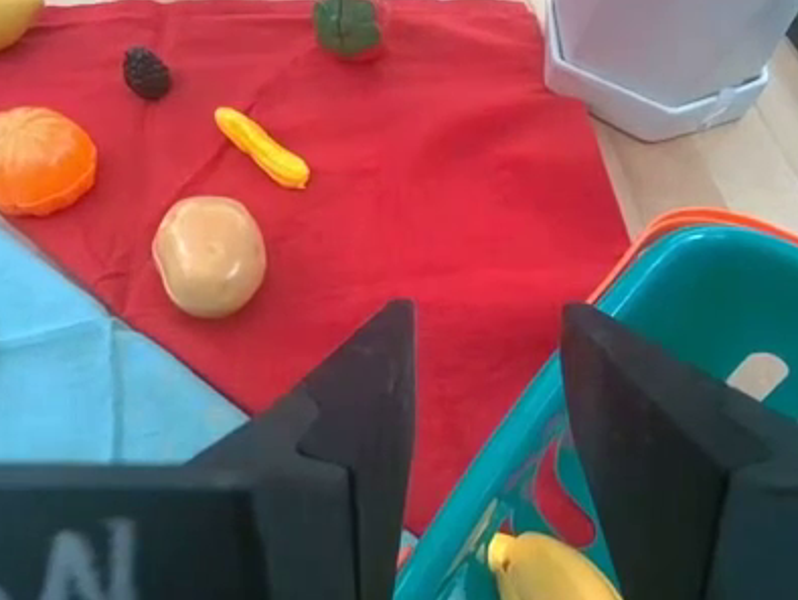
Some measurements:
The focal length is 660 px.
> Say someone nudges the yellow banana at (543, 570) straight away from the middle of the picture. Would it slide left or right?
right
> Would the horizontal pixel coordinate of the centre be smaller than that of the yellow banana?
yes
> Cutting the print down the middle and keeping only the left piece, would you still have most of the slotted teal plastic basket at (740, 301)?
no
